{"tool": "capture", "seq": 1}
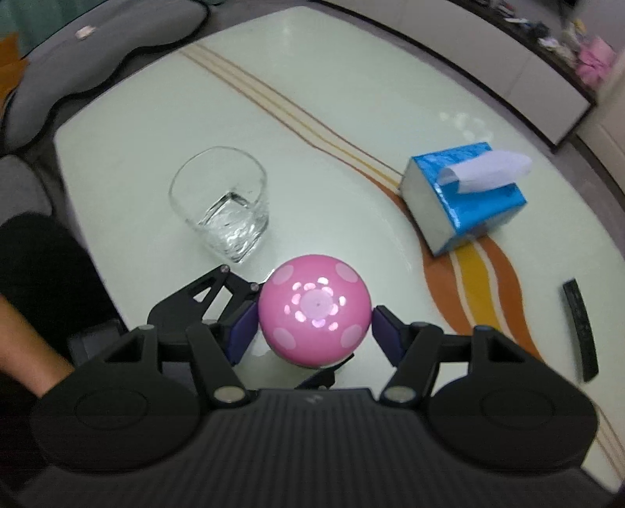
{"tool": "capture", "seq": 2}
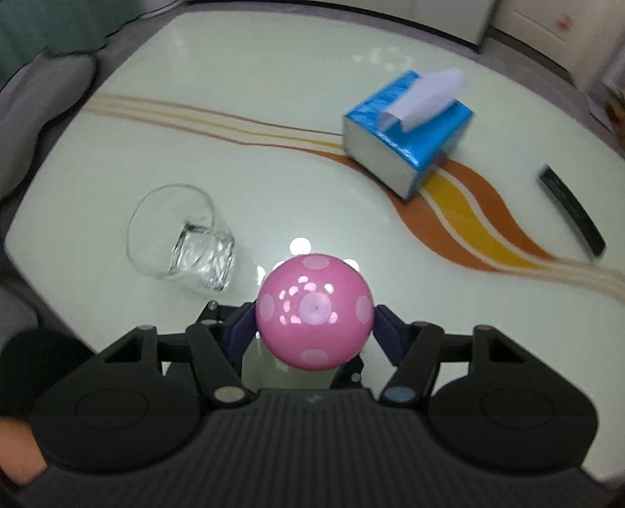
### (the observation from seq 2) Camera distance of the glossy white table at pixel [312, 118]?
That's 355 mm.

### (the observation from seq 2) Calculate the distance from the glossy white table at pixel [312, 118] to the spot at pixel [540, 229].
Just about 342 mm.

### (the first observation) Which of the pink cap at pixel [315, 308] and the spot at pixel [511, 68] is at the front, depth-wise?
The pink cap at pixel [315, 308], by the look of it.

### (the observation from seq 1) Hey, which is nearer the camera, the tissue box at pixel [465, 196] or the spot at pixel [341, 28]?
The tissue box at pixel [465, 196] is closer to the camera.

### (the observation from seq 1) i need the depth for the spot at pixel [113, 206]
I'd estimate 319 mm.

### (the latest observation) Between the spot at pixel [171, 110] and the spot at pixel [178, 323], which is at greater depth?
The spot at pixel [171, 110] is farther.

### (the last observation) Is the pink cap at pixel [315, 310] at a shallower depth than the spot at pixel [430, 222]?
Yes.

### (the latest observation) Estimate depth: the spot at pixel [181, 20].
488 mm from the camera.

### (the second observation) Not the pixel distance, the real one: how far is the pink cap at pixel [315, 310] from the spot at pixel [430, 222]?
Straight line: 228 mm.

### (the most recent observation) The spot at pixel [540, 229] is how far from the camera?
That's 299 mm.

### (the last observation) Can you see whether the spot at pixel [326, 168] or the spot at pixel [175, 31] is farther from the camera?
The spot at pixel [175, 31] sits farther back.

